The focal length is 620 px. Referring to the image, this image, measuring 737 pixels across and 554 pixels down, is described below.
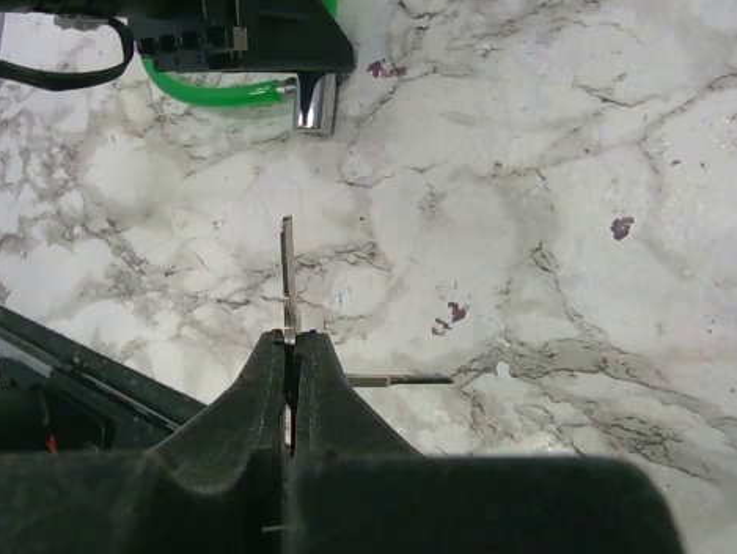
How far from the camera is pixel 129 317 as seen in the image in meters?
0.444

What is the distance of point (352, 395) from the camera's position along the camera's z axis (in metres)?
0.103

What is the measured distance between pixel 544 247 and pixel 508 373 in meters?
0.056

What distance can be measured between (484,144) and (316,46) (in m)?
0.098

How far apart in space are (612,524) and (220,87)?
376 mm

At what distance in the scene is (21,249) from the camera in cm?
56.1

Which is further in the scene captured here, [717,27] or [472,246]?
[472,246]

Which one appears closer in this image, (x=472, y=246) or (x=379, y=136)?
(x=472, y=246)

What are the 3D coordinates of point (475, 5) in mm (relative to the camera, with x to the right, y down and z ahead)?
(50, -128, 292)

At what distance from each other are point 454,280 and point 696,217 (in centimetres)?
10.1

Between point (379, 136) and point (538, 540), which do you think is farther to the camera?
point (379, 136)

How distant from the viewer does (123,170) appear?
46.4 centimetres

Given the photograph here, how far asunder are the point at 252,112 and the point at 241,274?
0.101 m

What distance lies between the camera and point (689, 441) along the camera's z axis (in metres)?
0.229

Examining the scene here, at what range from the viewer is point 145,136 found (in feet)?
1.472

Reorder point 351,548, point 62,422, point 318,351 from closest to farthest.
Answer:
point 351,548, point 318,351, point 62,422

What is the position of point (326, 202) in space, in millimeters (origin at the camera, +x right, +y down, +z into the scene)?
(-24, -41, 338)

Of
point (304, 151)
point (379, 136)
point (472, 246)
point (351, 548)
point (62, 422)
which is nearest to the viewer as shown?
point (351, 548)

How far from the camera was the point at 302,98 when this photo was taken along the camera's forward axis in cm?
32.4

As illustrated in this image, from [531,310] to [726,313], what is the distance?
0.071m

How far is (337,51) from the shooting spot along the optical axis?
317 mm

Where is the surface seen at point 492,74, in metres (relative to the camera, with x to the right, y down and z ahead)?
(0.056, -0.092, 0.284)

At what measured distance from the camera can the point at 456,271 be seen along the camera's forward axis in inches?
11.36
